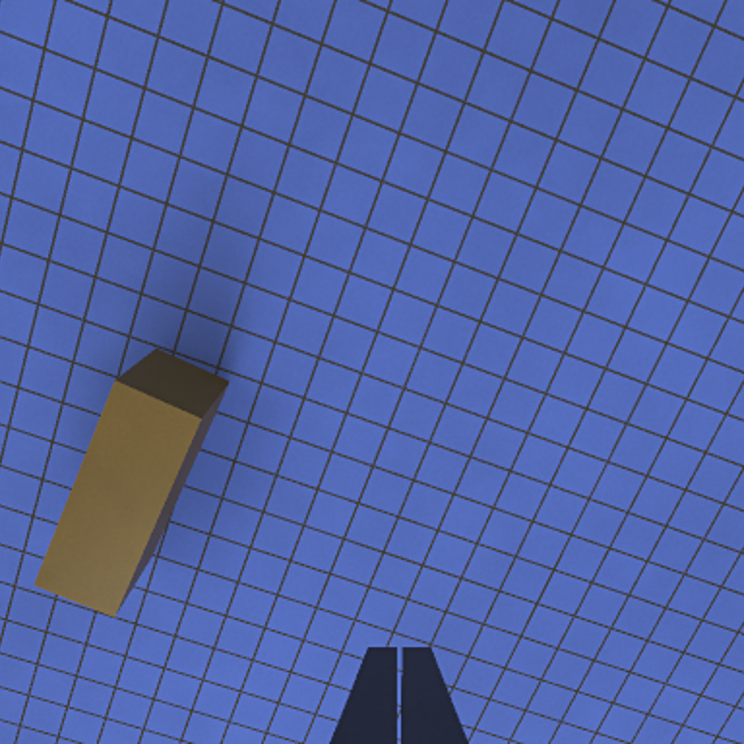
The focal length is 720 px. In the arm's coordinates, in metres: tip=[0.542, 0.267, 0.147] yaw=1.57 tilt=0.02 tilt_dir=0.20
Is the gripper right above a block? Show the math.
Block: at (130, 479)
Where the gripper would land: (398, 508)
Error right in the picture ≈ -0.056 m
Error up in the picture ≈ 0.020 m
Picture right, in the arm's axes = (cos(yaw), sin(yaw)) = (cos(1.57), sin(1.57)) = (0.001, 1.000)
Picture up, in the arm's axes = (-sin(yaw), cos(yaw)) = (-1.000, 0.001)
Move = error right × picture right + error up × picture up = -0.056 × (0.001, 1.000) + 0.020 × (-1.000, 0.001) = (-0.020, -0.056) m
Target = tip + move = (0.542, 0.267) + (-0.020, -0.056) = (0.522, 0.211) m
Distance to move = √((-0.020)² + (-0.056)²) = 0.059 m
Lined up (within 0.02 m)? 0.059 ≥ 0.02, so no
